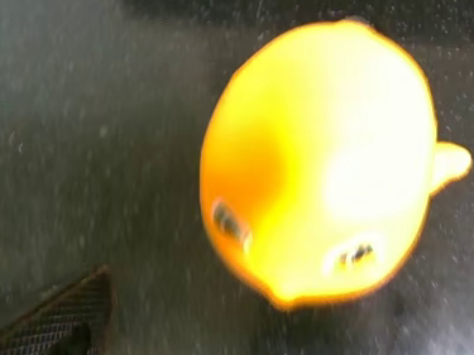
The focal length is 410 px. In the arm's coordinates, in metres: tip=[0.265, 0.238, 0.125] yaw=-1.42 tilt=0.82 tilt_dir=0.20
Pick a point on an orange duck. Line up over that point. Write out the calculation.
Orange duck: pixel (319, 180)
Where the gripper would land: (308, 318)
Error right in the image: about 0.008 m
Error up in the image: about 0.026 m
Image right, in the arm's axes = (cos(yaw), sin(yaw)) = (cos(-1.42), sin(-1.42)) = (0.150, -0.989)
Image up, in the arm's axes = (-sin(yaw), cos(yaw)) = (0.989, 0.150)
Move = error right * image right + error up * image up = 0.008 * (0.150, -0.989) + 0.026 * (0.989, 0.150) = (0.027, -0.004) m
Target = tip + move = (0.265, 0.238) + (0.027, -0.004) = (0.292, 0.234) m
Length of the move = sqrt(0.027^2 + (-0.004)^2) = 0.027 m
Lined up before the move (within 0.02 m)? 0.027 >= 0.02, so no
